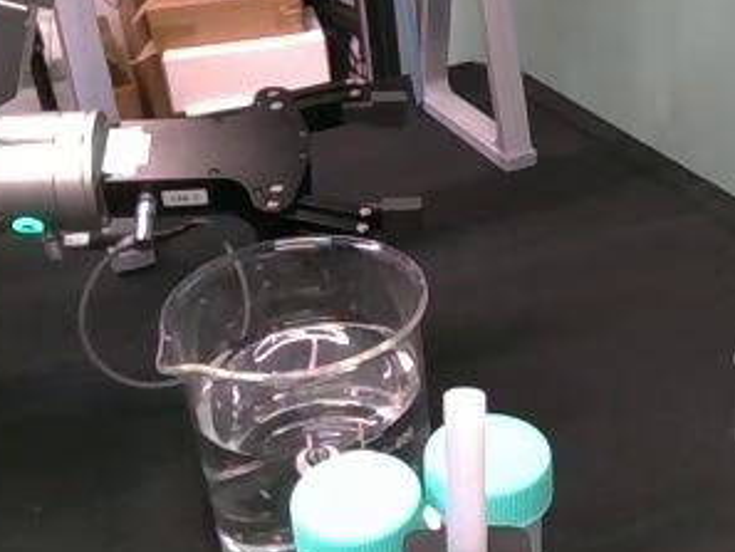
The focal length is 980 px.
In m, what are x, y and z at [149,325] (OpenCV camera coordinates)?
(-0.125, 0.028, 0.571)

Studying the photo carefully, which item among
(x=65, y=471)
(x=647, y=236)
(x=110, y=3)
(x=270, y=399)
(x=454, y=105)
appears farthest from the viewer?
(x=110, y=3)

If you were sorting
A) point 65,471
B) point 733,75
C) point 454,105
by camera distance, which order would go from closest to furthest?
1. point 65,471
2. point 454,105
3. point 733,75

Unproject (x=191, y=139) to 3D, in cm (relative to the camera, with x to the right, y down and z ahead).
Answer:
(-8.4, -6.6, 46.8)

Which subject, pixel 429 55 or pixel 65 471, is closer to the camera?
pixel 65 471

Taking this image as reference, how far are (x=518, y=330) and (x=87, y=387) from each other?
0.758 feet

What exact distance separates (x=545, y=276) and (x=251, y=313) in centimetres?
23.6

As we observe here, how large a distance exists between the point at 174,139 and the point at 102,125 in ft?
0.11

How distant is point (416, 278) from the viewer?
1.138 ft

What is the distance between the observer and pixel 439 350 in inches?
20.65

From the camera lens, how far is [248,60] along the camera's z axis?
179.9 centimetres

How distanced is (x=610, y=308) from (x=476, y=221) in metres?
0.13

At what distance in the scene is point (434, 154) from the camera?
2.431 feet

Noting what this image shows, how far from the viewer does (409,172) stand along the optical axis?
71.9cm

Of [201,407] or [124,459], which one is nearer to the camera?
[201,407]

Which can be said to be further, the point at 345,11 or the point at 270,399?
the point at 345,11

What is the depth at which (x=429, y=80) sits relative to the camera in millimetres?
815

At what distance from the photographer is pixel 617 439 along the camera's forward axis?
44.9cm

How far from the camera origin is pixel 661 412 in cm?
46.0

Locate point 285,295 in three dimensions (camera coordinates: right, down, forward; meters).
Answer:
(-0.033, 0.007, 0.398)

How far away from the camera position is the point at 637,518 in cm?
40.6

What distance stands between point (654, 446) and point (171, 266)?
1.085 ft

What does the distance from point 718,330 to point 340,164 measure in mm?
335
